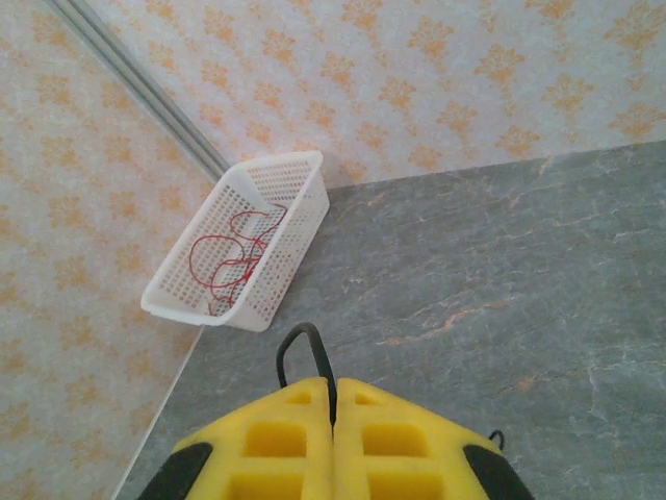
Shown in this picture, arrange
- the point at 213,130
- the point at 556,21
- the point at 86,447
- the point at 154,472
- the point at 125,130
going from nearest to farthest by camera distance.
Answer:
the point at 556,21
the point at 154,472
the point at 86,447
the point at 125,130
the point at 213,130

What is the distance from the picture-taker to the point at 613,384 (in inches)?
15.07

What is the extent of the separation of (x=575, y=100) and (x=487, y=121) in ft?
0.366

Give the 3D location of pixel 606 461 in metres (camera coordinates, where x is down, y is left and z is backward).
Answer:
(0.188, -0.234, -0.351)

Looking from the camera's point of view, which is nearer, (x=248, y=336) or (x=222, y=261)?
(x=248, y=336)

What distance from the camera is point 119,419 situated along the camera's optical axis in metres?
0.681

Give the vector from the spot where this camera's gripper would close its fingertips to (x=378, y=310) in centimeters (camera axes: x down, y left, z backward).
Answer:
(5.5, -5.7, -47.8)

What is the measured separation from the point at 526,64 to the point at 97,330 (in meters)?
0.742

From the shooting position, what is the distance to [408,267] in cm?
59.3

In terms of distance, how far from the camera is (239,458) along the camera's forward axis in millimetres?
60

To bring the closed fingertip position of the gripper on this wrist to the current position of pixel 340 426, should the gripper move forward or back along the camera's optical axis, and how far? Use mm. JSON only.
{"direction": "back", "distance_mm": 24}

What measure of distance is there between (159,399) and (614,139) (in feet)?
2.760

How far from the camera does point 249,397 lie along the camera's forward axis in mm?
588

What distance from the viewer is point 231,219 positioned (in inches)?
33.04

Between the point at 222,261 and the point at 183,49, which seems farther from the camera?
the point at 222,261

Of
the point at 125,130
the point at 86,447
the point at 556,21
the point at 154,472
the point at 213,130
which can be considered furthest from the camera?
the point at 213,130

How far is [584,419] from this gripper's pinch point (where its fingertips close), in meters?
0.387

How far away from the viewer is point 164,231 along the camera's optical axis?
2.522 feet

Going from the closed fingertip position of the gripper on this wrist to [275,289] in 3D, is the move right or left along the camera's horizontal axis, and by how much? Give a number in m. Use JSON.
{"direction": "left", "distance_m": 0.099}

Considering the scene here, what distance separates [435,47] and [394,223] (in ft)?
0.863

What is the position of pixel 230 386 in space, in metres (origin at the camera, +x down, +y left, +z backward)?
(0.214, 0.163, -0.620)

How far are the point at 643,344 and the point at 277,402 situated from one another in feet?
1.457

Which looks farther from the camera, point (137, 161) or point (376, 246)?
point (137, 161)

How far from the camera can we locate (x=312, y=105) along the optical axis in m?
0.664

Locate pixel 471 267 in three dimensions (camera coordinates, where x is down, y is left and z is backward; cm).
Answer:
(2.7, -17.9, -54.0)

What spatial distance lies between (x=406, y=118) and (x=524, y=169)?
192 mm

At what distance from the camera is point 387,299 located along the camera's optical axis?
0.575 metres
